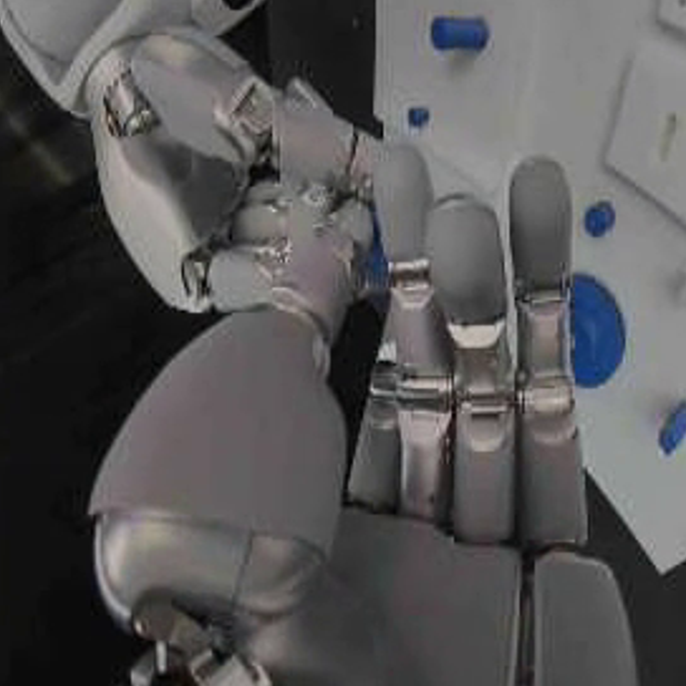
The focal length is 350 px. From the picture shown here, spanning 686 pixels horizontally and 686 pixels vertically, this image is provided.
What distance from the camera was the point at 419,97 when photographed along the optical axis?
0.787ft

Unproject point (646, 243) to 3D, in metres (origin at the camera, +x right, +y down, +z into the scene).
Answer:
(0.159, -0.039, 0.137)

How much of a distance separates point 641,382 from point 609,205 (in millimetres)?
87

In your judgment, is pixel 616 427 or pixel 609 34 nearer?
pixel 609 34

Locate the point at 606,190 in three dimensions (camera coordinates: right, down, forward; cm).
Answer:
(14.3, -6.4, 14.9)

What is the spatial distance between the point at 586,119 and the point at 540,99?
0.031 meters

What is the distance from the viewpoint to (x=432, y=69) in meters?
0.216

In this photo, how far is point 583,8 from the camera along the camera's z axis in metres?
0.117

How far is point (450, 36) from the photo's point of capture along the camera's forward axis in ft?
0.507

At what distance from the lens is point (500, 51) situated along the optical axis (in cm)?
16.3

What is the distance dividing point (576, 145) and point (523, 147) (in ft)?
0.127

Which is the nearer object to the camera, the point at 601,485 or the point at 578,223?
the point at 578,223

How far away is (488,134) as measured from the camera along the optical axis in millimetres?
202

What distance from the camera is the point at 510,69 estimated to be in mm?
164

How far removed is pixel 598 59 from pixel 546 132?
50 mm

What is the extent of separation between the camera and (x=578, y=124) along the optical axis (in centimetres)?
14.9

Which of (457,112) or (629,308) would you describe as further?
(457,112)

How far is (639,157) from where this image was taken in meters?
0.121

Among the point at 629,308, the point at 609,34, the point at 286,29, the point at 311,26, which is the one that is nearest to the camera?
the point at 609,34

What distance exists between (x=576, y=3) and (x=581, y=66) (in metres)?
0.027

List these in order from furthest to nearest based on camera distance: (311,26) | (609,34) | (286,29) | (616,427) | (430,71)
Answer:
(286,29) > (311,26) > (430,71) > (616,427) > (609,34)

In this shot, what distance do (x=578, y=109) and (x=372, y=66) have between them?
0.221 meters

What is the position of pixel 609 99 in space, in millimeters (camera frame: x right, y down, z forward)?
(136, -96, 127)
